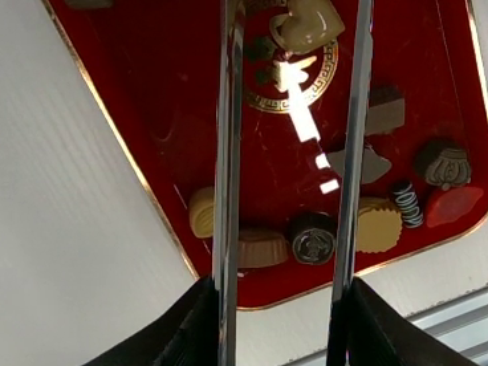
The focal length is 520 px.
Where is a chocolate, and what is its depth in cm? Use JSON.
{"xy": [312, 228], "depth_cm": 27.1}
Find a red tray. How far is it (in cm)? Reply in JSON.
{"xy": [147, 52], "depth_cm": 23.6}
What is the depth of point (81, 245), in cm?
28.0
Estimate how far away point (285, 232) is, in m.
0.283
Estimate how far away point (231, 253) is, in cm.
14.9
